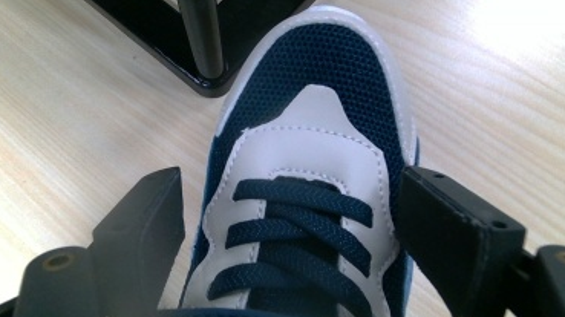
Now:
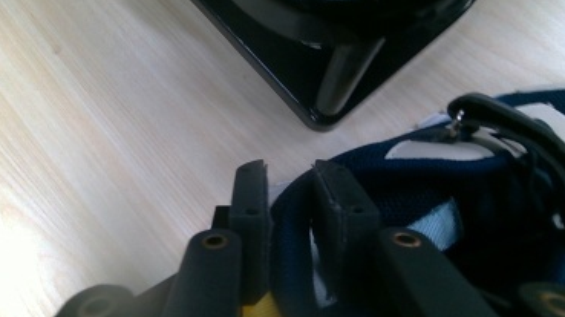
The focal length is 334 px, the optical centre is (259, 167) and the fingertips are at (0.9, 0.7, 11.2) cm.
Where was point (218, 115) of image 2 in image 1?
[112, 96]
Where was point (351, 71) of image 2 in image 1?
[202, 18]
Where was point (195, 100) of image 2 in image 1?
[87, 85]
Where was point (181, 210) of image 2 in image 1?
[83, 192]
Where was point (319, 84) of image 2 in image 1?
[190, 45]
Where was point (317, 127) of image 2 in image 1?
[209, 93]
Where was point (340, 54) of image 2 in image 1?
[180, 0]
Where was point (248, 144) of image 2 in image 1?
[145, 119]
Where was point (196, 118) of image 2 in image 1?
[91, 102]
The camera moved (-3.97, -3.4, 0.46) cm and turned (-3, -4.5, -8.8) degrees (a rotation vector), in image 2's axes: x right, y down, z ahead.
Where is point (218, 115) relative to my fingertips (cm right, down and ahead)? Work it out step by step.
In image 1: (112, 96)
Lens distortion: small
Corrected for the turn = (112, 96) rotated by (3, 4.5, 8.8) degrees = (154, 60)
Disparity in x = 154 - 218 = -64 px
Pixels from centre = 154 - 259 = -105 px
Depth = (focal length * move right - pixels from centre * move ahead) / disparity = (334 * (-3.97) - (-105) * 0.46) / (-64) = (-1325.98 - (-48.3)) / (-64) = -1277.68 / (-64) = 20.0 cm
Right of the camera = (x - centre x) * depth / focal length = (218 - 259) * 20.0 / 334 = -2.5 cm
Down from the camera = (y - centre y) * depth / focal length = (115 - 167) * 20.0 / 334 = -3.1 cm
Offset = (right, down, depth) - fingertips = (-2.5, -3.1, 20.0) - (0.9, 0.7, 11.2) = (-3.4, -3.8, 8.8) cm
Between the fingers? no
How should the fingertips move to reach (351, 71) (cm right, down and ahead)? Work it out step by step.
In image 1: (202, 18)
Lens distortion: small
Corrected for the turn = (202, 18) rotated by (3, 4.5, 8.8) degrees = (253, -7)
Disparity in x = 253 - 351 = -98 px
Pixels from centre = 253 - 259 = -6 px
Depth = (focal length * move right - pixels from centre * move ahead) / disparity = (334 * (-3.97) - (-6) * 0.46) / (-98) = (-1325.98 - (-2.76)) / (-98) = -1323.22 / (-98) = 13.5 cm
Right of the camera = (x - centre x) * depth / focal length = (351 - 259) * 13.5 / 334 = 3.7 cm
Down from the camera = (y - centre y) * depth / focal length = (71 - 167) * 13.5 / 334 = -3.9 cm
Offset = (right, down, depth) - fingertips = (3.7, -3.9, 13.5) - (0.9, 0.7, 11.2) = (2.8, -4.6, 2.3) cm
Between the fingers? no
